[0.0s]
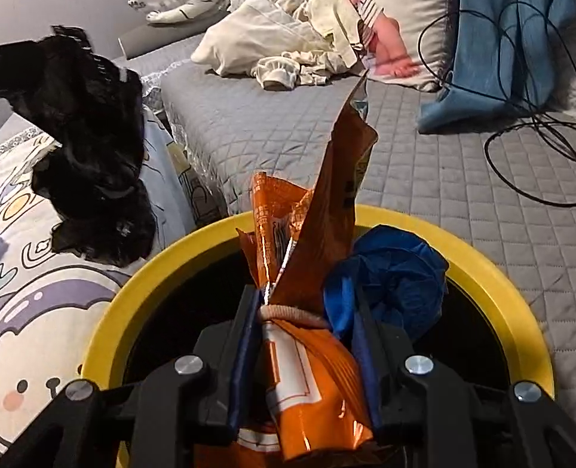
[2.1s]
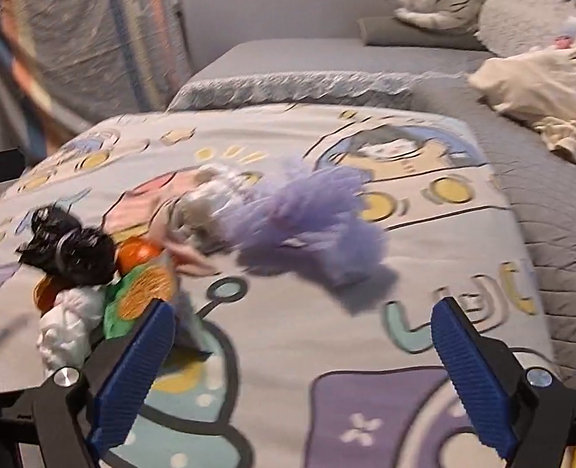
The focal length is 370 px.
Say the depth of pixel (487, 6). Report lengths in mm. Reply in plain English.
Pixel (487, 6) sits about 1530 mm away.
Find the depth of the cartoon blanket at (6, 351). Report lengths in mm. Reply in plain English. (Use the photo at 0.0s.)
The cartoon blanket at (6, 351) sits about 194 mm away.
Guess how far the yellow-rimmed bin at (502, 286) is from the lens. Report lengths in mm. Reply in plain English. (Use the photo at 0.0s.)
The camera is 203 mm from the yellow-rimmed bin at (502, 286).
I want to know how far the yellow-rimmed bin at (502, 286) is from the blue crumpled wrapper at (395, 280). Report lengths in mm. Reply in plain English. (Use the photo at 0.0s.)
Estimated: 125 mm.
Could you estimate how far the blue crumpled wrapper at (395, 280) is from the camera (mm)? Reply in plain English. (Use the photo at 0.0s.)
Estimated at 126 mm.
